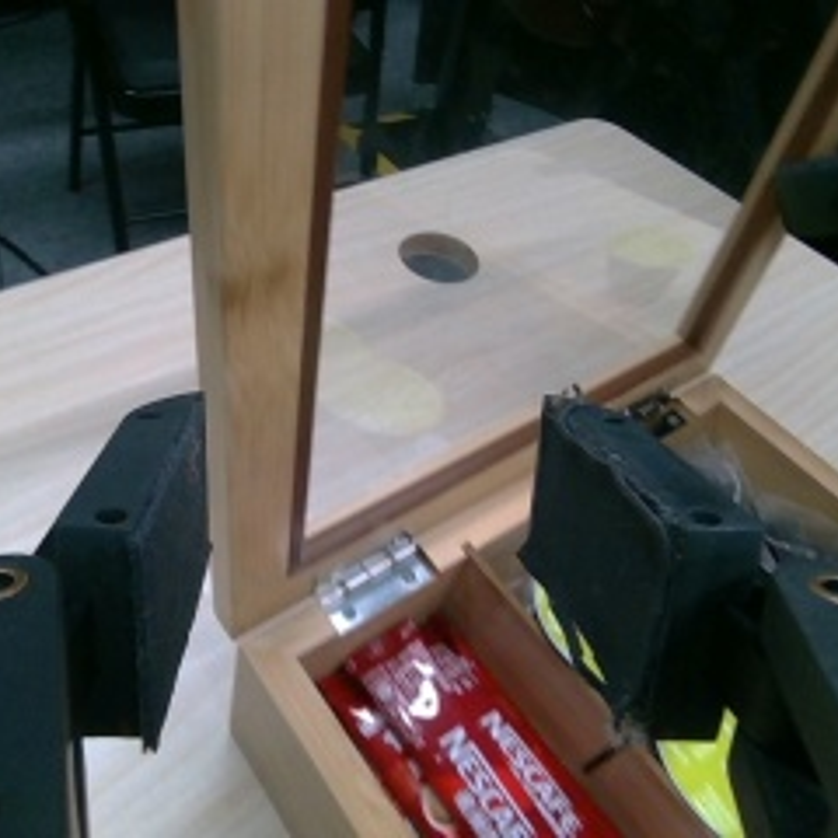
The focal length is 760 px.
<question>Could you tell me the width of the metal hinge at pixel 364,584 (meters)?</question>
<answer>0.017</answer>
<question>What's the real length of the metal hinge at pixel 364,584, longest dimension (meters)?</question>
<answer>0.036</answer>
